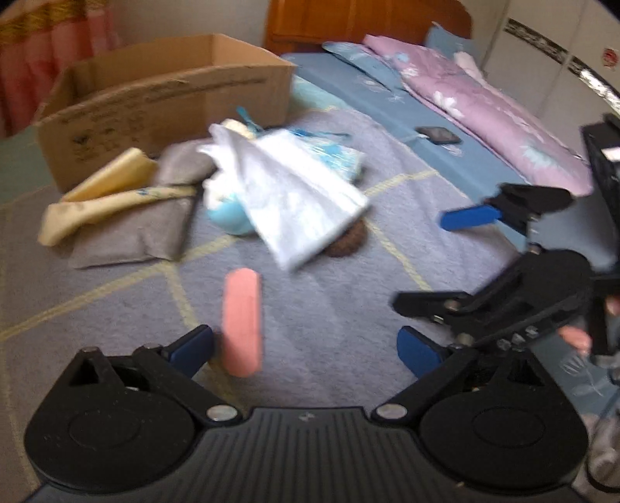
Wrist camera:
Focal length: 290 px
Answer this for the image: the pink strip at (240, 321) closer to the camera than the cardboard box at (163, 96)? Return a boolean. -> true
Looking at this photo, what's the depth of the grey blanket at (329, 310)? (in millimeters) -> 174mm
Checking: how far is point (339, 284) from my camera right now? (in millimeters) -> 187mm
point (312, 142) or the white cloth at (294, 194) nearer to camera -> the white cloth at (294, 194)
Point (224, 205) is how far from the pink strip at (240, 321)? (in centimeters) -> 7.0cm
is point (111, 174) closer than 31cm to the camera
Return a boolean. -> true
